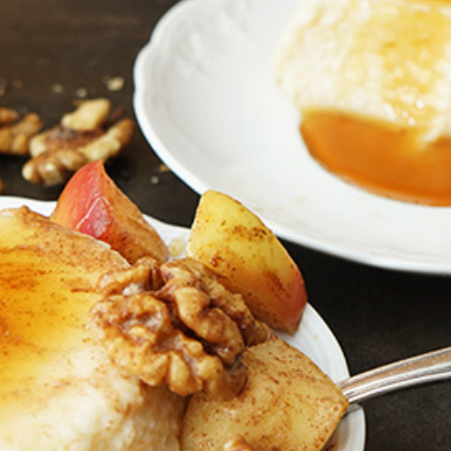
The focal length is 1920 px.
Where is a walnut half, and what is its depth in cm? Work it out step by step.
Pixel: (177, 327)
Edges: (99, 289), (245, 369)
Span in the image = √((245 − 99)² + (369 − 289)²) = 166 px
Real span ≈ 3.0 cm
Depth = focal length × real span ÷ span in the image = 1920 × 3.0 ÷ 166 = 34.7 cm
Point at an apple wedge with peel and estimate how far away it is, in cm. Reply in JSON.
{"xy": [263, 417], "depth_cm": 35.3}
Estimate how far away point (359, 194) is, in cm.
46.3
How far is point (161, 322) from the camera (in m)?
0.349
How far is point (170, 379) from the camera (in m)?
0.344
